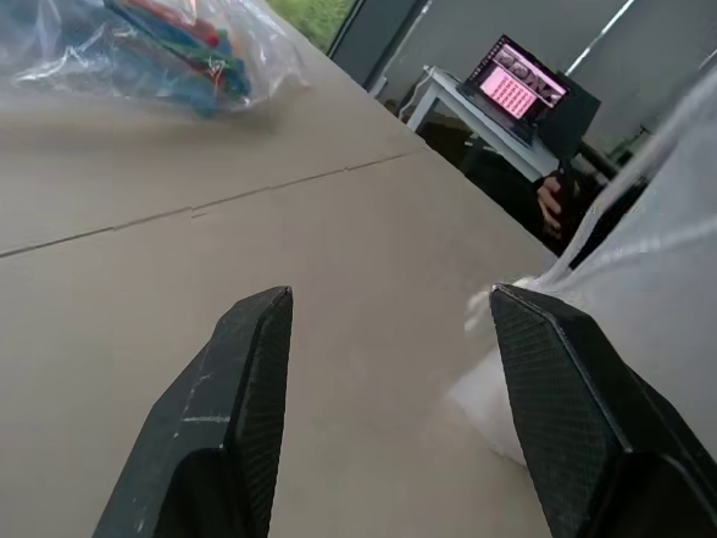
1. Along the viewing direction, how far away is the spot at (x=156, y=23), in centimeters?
The camera is 29.0 cm from the spot at (x=156, y=23).
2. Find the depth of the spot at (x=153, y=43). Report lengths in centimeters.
Estimated at 28.4 cm.
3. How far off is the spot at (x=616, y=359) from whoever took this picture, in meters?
Approximately 0.069 m.
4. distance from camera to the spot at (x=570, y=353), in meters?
It's about 0.070 m away.
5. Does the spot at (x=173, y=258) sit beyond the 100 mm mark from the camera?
Yes
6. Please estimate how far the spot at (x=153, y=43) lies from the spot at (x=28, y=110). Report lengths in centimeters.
About 9.2 cm, straight-line.
